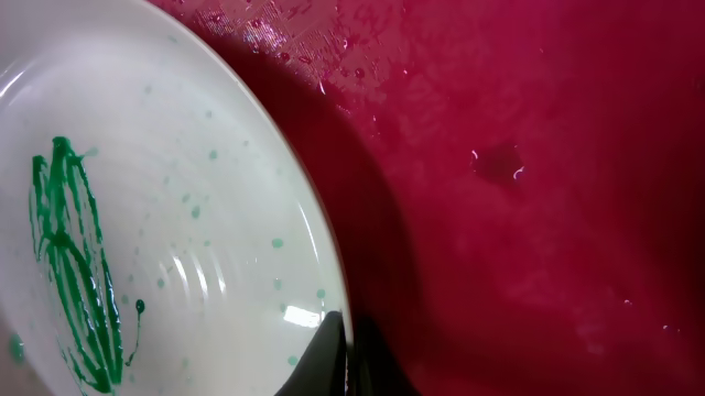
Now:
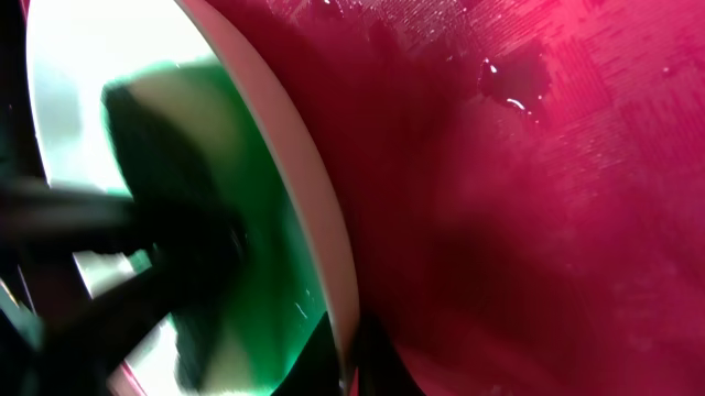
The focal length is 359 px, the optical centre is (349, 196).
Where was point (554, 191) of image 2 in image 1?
[530, 244]
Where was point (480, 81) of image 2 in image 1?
[471, 165]
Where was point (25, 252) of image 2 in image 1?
moved
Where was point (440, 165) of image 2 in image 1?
[438, 228]
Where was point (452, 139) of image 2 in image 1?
[448, 207]
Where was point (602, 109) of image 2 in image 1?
[557, 185]
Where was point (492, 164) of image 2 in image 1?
[482, 226]
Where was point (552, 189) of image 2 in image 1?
[528, 242]
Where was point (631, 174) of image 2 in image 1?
[580, 228]
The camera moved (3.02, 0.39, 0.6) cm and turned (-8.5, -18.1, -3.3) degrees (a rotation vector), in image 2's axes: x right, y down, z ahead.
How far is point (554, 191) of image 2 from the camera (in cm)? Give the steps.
Match in image 1: (530, 244)
Lens distortion: small
With the camera's turn undone = (530, 244) rotated by (8.5, 18.1, 3.3) degrees = (700, 212)
Shift in x = 700 - 554 = 146 px
Pixels from centre = 700 - 349 = 351 px
Depth = (focal length * move right - pixels from centre * move ahead) / shift = (359 * 3.02 - 351 * 0.6) / 146 = (1084.18 - 210.6) / 146 = 873.58 / 146 = 6.0 cm
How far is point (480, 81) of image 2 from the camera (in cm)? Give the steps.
Match in image 1: (471, 165)
Lens distortion: small
With the camera's turn undone = (471, 165) rotated by (8.5, 18.1, 3.3) degrees = (628, 111)
Shift in x = 628 - 480 = 148 px
Pixels from centre = 628 - 349 = 279 px
Depth = (focal length * move right - pixels from centre * move ahead) / shift = (359 * 3.02 - 279 * 0.6) / 148 = (1084.18 - 167.4) / 148 = 916.78 / 148 = 6.2 cm
